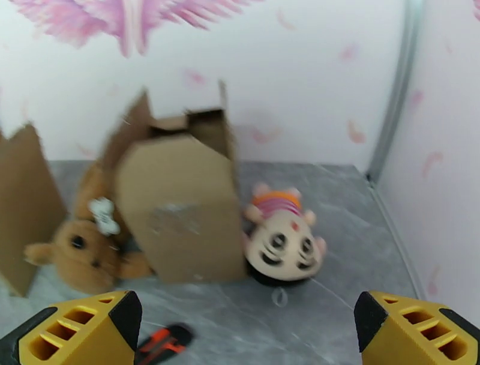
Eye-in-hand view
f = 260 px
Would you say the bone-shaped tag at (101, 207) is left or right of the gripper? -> I'm going with left.
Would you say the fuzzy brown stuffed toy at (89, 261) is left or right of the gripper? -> I'm going with left.
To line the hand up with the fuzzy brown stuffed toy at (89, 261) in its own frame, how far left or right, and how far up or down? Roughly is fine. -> Move 8 in to the left and 5 in down.
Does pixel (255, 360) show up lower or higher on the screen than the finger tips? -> In the photo, pixel (255, 360) appears lower than the finger tips.
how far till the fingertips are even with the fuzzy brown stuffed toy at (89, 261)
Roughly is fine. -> About 5 in.
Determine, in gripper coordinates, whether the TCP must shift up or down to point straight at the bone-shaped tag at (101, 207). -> To aim directly at the bone-shaped tag at (101, 207), the end effector must shift, in its own frame, down.
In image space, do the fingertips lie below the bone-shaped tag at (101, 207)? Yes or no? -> Yes.
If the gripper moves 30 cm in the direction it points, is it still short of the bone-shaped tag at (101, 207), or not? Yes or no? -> no
